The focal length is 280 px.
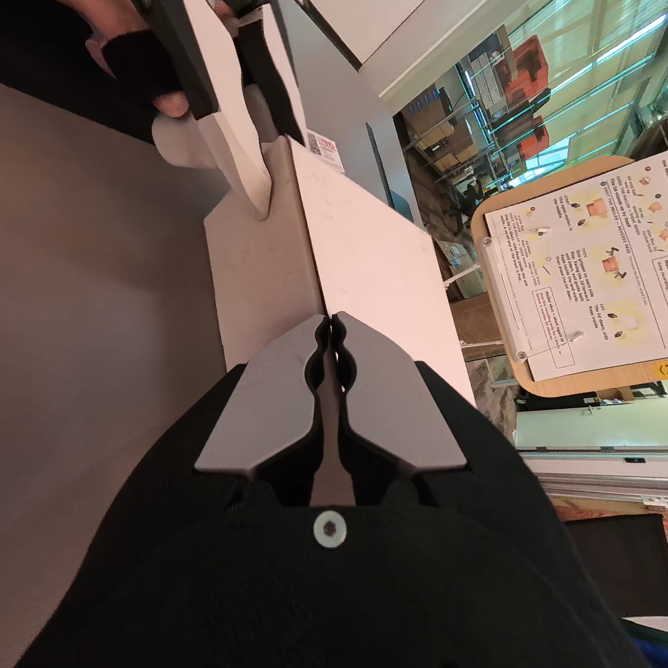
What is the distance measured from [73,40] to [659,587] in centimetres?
169.0

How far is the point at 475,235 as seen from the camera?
0.48 metres

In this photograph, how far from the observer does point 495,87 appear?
119.39 inches

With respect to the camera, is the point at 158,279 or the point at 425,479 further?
the point at 158,279

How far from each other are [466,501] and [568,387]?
511 millimetres

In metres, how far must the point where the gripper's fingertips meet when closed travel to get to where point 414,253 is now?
0.17

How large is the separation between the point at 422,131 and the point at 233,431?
13.591 ft

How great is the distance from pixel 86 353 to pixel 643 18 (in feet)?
19.95

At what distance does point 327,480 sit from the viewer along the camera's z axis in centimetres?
15.7

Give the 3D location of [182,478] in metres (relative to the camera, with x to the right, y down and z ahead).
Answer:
(-0.034, 0.032, 0.062)

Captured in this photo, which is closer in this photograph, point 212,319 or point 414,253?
point 212,319

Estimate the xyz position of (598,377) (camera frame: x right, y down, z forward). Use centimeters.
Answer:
(40.2, 6.6, 42.5)

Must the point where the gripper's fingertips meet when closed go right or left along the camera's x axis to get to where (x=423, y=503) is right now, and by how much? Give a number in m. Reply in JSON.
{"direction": "right", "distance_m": 0.020}

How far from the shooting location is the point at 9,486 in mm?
124

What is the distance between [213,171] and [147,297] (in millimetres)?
140

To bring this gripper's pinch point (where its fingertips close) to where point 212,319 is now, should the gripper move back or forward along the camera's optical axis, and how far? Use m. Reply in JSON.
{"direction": "forward", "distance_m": 0.071}

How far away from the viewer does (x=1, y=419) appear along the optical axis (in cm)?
12.7

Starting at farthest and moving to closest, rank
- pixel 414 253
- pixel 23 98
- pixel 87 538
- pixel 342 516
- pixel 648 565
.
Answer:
pixel 648 565 > pixel 414 253 > pixel 23 98 > pixel 87 538 > pixel 342 516

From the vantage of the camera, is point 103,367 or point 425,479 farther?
point 103,367

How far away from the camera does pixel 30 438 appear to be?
0.433 feet

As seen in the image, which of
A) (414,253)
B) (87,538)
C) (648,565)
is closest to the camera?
(87,538)

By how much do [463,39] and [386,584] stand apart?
384.0 centimetres

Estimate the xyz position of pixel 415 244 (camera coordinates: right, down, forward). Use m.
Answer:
(0.082, -0.090, 0.282)

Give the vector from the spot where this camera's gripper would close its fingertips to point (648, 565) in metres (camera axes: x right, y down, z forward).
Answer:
(0.973, 0.725, 0.722)

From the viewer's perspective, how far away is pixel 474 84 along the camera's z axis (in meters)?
3.04

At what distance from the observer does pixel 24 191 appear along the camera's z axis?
0.15 m

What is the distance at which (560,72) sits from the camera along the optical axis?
141.90 inches
